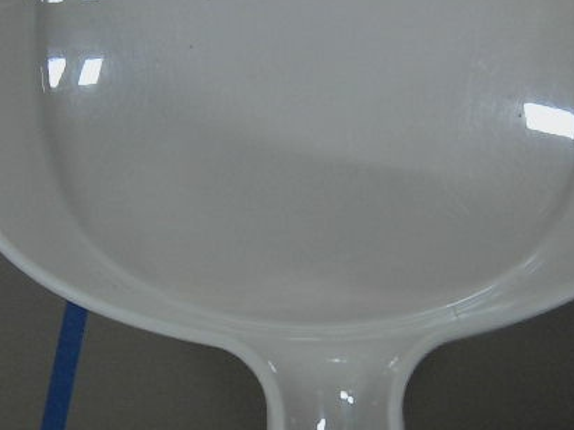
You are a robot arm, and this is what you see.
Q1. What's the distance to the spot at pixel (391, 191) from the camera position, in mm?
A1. 220

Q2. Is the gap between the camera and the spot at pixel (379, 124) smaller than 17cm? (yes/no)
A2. no

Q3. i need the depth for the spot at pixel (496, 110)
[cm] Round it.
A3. 23

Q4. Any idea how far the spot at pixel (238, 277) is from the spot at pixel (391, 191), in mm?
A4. 59

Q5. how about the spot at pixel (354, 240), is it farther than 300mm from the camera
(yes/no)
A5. no

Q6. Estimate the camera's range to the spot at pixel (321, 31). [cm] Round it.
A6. 24

